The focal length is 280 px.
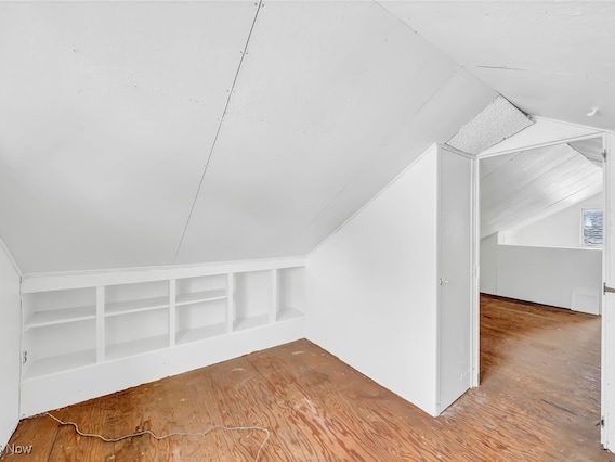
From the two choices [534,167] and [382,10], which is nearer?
[382,10]

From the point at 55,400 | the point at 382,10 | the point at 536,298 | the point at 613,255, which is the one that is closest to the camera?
the point at 382,10

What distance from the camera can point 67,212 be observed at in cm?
156

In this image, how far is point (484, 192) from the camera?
122 inches

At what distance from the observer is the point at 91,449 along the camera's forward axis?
1593mm

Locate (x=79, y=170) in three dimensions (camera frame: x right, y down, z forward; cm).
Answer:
(-105, -28, 134)

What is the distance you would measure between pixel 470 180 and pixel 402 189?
1.85ft

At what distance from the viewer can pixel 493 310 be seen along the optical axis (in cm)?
405

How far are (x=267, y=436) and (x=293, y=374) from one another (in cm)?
70

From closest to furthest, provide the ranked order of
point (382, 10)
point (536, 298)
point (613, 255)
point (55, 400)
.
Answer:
1. point (382, 10)
2. point (613, 255)
3. point (55, 400)
4. point (536, 298)

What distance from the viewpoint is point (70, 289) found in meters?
2.05

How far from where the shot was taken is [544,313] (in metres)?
3.82

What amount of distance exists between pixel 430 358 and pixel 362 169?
4.36ft

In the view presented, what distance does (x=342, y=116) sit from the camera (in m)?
1.39

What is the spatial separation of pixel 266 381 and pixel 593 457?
2.04 meters

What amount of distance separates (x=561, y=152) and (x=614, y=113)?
191cm

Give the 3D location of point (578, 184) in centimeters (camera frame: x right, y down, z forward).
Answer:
(386, -65, 381)

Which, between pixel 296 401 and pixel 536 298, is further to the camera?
pixel 536 298

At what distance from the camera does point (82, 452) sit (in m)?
1.57

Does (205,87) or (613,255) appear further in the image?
(613,255)

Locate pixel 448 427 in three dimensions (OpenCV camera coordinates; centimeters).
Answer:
(88, 122, 169)

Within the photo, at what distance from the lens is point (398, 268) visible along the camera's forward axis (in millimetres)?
2030

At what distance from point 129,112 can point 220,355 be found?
216cm
